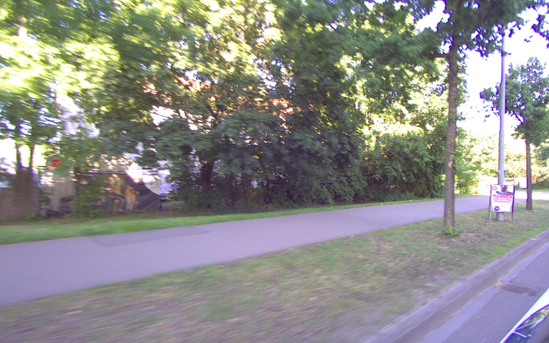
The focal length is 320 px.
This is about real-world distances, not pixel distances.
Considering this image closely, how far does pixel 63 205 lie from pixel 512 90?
20.5 meters

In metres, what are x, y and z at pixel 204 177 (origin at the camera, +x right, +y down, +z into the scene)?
(-3.50, 0.29, 15.71)

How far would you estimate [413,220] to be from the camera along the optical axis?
32.3 ft

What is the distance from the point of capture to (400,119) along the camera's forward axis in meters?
22.5

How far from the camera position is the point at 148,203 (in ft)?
48.8

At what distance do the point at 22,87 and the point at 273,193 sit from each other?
1272 centimetres

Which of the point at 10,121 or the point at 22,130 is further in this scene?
the point at 22,130

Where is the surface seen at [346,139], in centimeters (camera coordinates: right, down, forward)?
(273, -118, 1222)

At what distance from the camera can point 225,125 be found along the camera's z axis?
933 cm

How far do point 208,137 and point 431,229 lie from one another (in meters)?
6.86

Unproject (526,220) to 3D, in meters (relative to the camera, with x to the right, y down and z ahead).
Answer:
(7.96, 1.49, 10.19)

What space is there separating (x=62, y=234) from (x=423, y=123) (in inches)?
861

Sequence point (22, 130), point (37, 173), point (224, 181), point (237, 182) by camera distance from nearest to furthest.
point (22, 130) < point (37, 173) < point (224, 181) < point (237, 182)

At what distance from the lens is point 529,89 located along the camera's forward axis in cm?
1437

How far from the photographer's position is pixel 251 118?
376 inches

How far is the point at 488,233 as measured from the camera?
25.4 feet

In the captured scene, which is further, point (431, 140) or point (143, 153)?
point (431, 140)

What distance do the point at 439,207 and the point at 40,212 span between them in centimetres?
1794

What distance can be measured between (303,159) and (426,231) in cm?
483

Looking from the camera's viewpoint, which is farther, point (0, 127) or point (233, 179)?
point (233, 179)

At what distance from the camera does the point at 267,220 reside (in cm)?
874

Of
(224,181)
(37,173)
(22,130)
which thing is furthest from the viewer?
(224,181)

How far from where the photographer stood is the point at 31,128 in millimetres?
8635
